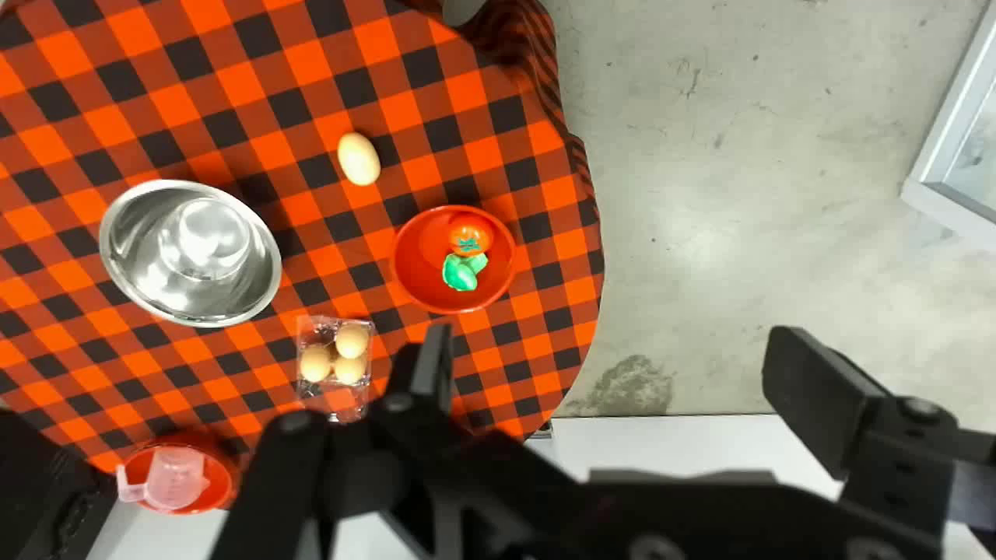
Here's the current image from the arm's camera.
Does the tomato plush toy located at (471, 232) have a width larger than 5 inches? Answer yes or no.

no

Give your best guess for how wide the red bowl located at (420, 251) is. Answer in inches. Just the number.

6.1

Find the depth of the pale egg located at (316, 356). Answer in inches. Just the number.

31.6

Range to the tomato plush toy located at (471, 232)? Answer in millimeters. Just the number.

731

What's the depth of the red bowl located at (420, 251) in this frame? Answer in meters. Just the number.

0.758

